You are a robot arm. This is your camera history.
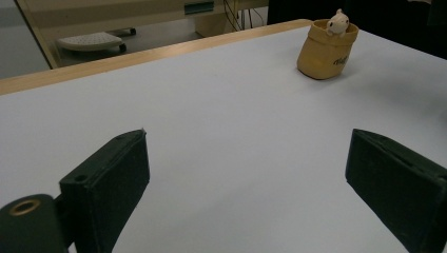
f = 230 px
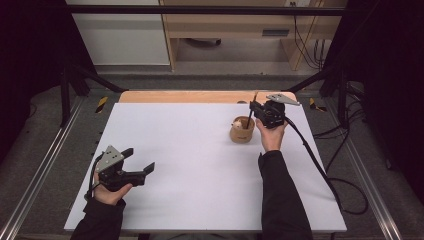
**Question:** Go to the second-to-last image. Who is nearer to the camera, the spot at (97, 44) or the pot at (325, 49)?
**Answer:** pot at (325, 49)

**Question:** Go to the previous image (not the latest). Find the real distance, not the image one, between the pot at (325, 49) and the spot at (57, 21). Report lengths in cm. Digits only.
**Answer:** 131.9

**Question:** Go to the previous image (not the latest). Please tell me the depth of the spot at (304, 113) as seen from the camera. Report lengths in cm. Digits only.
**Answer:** 31.4

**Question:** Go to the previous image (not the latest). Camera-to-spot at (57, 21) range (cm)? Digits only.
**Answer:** 113.0

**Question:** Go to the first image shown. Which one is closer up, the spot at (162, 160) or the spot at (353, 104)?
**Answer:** spot at (162, 160)

